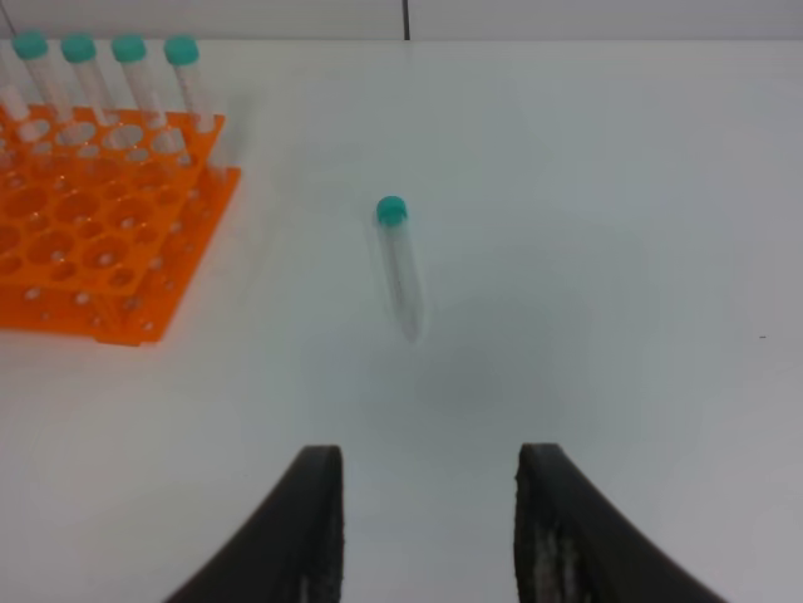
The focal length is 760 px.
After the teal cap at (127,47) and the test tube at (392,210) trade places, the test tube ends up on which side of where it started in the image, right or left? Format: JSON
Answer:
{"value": "left"}
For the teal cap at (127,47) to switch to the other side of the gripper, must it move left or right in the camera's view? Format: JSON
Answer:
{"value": "right"}
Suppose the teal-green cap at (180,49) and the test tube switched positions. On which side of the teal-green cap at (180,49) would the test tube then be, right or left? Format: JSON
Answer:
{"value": "left"}
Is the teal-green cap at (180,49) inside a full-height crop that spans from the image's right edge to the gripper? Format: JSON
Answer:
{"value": "no"}
